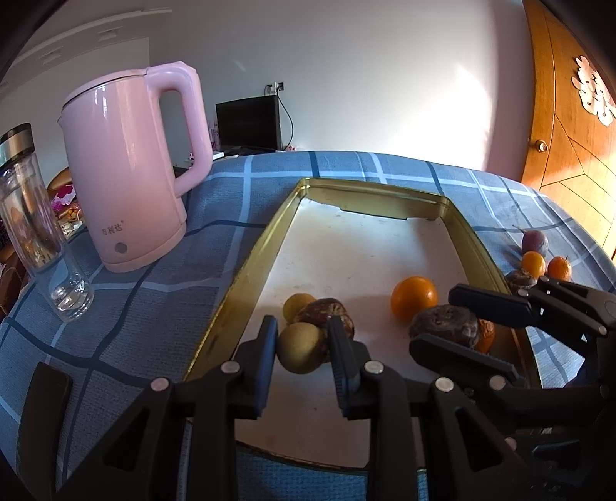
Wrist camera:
(1) Not the pixel distance, the real one: how far is the pink kettle at (131, 174) from the yellow-green fruit at (302, 349)? I need it in mm.
Solution: 239 mm
(2) distance from camera to the pink kettle at (131, 174)? I need it in mm.
Solution: 186 mm
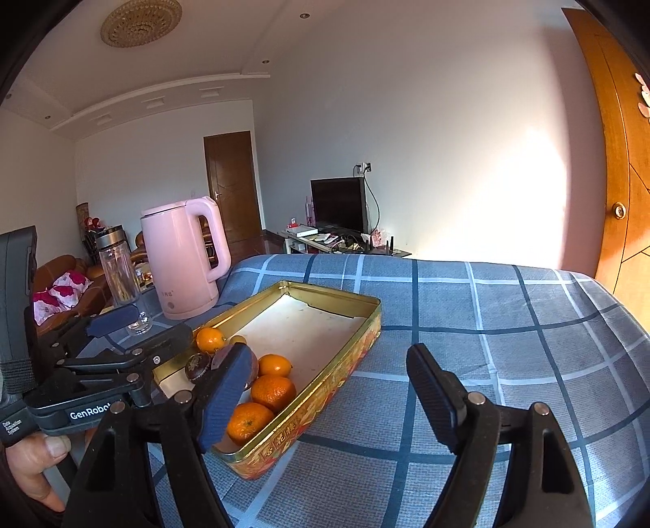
(3) Not the pixel distance, the real one: how far is the oranges at (273, 392) from the tray at (349, 353)? I need it in mm.
Solution: 94 mm
(4) distance from camera to pixel (220, 140)? I need it in mm.
Solution: 3629 mm
